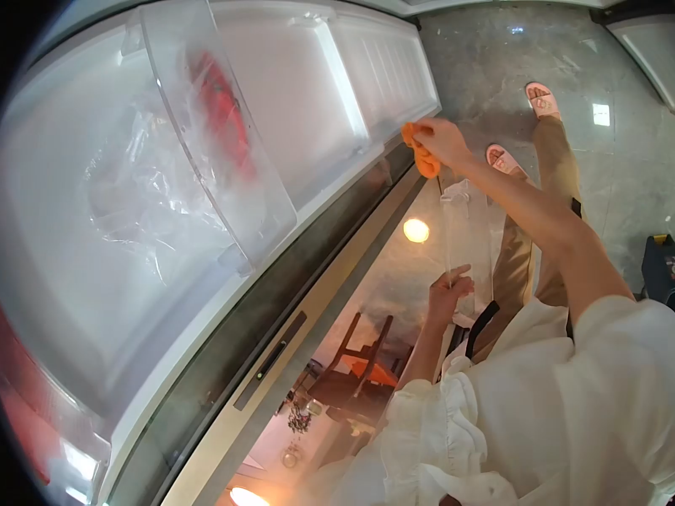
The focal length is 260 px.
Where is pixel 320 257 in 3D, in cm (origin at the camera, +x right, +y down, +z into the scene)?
(-3.5, 0.9, 54.4)

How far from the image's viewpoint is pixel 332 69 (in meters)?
0.366

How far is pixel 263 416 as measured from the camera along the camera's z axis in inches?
16.43

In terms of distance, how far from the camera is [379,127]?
467 millimetres

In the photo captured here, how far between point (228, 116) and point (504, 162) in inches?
39.57

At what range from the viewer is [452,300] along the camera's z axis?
0.457 metres

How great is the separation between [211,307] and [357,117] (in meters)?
0.381

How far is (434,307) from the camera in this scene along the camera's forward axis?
463 millimetres

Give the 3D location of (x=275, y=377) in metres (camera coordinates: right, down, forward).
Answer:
(-0.117, 0.220, 0.418)

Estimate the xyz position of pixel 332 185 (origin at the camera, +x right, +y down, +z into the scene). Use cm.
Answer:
(-0.8, -8.9, 33.6)

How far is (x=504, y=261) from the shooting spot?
0.614 meters

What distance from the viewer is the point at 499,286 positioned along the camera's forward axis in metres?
0.564

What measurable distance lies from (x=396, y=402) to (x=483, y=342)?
1.101 feet

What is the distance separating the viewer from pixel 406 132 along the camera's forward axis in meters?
0.446

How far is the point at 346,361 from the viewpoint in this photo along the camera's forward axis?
2.532 m
